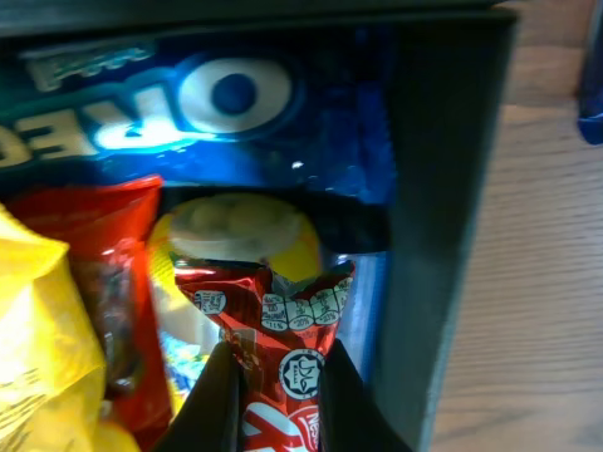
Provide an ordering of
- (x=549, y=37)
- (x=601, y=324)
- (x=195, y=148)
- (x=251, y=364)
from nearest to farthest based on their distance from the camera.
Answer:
(x=251, y=364) < (x=195, y=148) < (x=549, y=37) < (x=601, y=324)

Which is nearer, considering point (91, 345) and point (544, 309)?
point (91, 345)

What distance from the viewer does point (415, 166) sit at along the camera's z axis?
11.2cm

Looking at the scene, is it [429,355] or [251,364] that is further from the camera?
[429,355]

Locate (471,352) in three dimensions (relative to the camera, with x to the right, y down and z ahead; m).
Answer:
(0.089, 0.066, 0.221)

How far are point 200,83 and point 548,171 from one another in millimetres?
143

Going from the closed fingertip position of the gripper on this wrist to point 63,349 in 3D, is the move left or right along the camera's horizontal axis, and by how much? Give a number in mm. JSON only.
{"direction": "left", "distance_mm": 52}

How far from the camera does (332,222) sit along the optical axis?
13.1cm

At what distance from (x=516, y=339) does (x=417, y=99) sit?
0.545 feet

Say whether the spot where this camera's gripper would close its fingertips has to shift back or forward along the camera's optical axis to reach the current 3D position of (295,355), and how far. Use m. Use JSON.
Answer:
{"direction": "back", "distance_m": 0.018}

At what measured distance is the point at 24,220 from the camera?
112 millimetres

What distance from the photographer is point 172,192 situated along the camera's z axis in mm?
125

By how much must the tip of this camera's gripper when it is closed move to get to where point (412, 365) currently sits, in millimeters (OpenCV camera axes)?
(41, 8, 32)

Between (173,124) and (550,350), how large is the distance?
22.5 centimetres

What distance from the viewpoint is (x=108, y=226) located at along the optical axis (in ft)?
0.387

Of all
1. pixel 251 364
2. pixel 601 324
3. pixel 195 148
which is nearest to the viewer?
pixel 251 364

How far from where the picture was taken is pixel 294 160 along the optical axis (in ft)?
0.383

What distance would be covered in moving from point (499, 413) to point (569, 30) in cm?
20.8

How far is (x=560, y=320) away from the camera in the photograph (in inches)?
8.47

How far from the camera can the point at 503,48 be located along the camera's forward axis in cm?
7.0

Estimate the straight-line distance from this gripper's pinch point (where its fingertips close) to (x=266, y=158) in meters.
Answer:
0.057

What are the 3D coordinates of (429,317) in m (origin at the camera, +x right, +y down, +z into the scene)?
(0.033, 0.024, 0.111)

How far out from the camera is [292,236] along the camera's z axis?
119mm

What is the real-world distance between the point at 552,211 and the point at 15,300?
0.641 feet

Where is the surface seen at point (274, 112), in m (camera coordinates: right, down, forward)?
(-0.007, -0.031, 0.110)

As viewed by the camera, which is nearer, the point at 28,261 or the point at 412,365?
the point at 28,261
